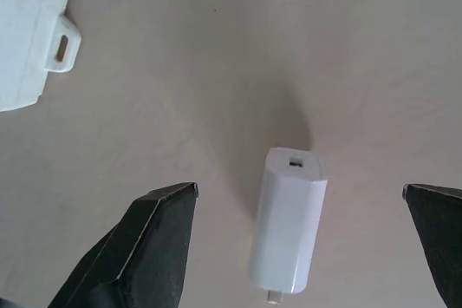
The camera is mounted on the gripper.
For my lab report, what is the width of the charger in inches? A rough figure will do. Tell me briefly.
I'd estimate 1 inch.
